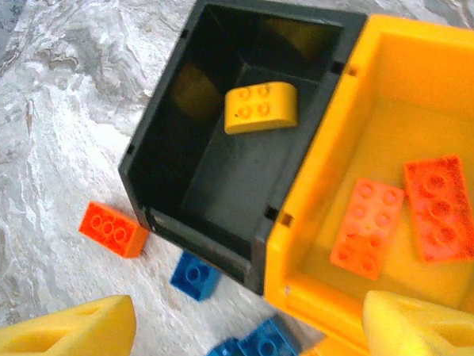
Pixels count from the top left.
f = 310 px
Prompt: In which direction and by how much should the end effector translate sideways to align with the yellow lego near (264, 106) in millimetres? A rough figure will do. Digits only. Use signs: + is left.
Response: -15

Prompt: Compare the black container near (206, 188) and the orange brick near (107, 226): which is nearer the fingertips?
Response: black container

Prompt: I need the approach-axis distance from the fingertips to the blue brick near (195, 277). Measure in millimetres. A rough figure will do. Digits only.
Response: 128

Prompt: How should I move, left or right, to get my gripper in line with the blue brick near (195, 277)?
Response: left

Prompt: How big a vertical shift, in the tool frame, aims the gripper at the yellow lego near (264, 106) in millimetres? A rough figure will do. Digits only. Count down as positive.
Response: -27

